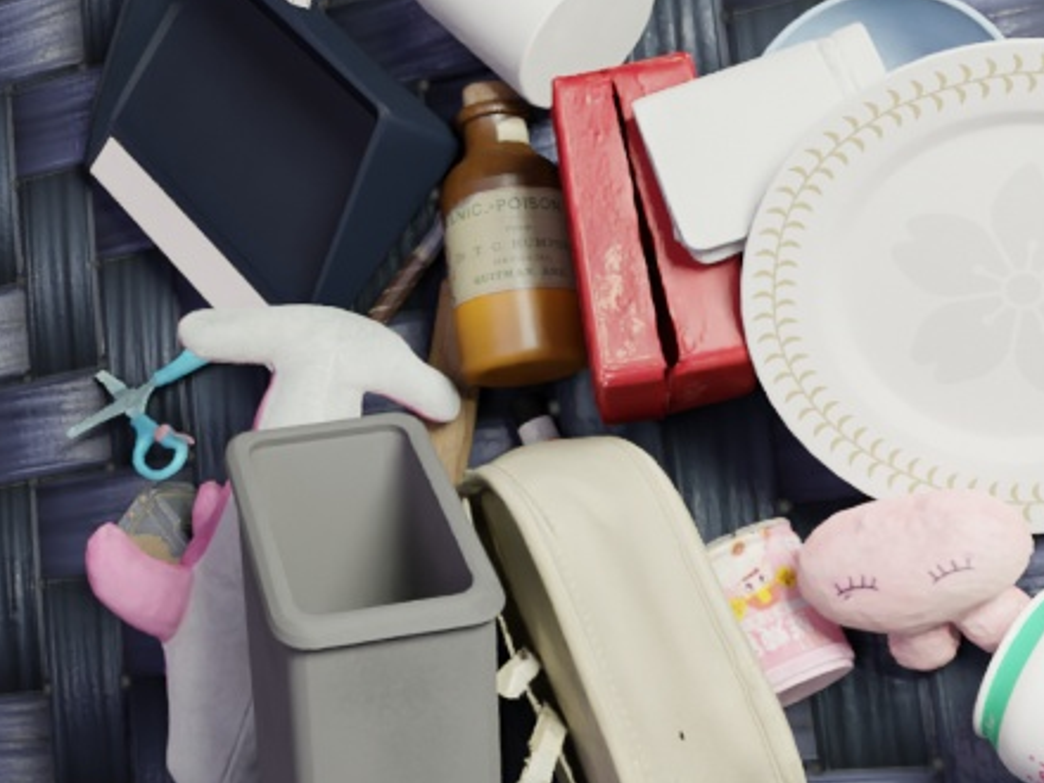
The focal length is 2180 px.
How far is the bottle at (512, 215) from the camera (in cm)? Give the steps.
Endpoints: (502, 82), (502, 388)
Physical size ~ 15.9 cm
Size in the image = 388 - 82 = 306 px
Distance from the camera = focal length * physical size / size in the image = 2180 * 15.9 / 306 = 113.3 cm
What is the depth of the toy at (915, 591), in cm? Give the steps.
Endpoints: (798, 561), (1030, 561)
Physical size ~ 10.5 cm
Size in the image = 1030 - 798 = 232 px
Distance from the camera = focal length * physical size / size in the image = 2180 * 10.5 / 232 = 98.7 cm
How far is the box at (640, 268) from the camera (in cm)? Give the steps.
Endpoints: (625, 63), (677, 412)
Physical size ~ 17.0 cm
Size in the image = sqrt((677 - 625)**2 + (412 - 63)**2) = 353 px
Distance from the camera = focal length * physical size / size in the image = 2180 * 17.0 / 353 = 105.0 cm
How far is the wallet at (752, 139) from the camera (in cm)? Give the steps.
Endpoints: (646, 155), (887, 70)
Physical size ~ 11.5 cm
Size in the image = sqrt((887 - 646)**2 + (155 - 70)**2) = 256 px
Distance from the camera = focal length * physical size / size in the image = 2180 * 11.5 / 256 = 97.9 cm
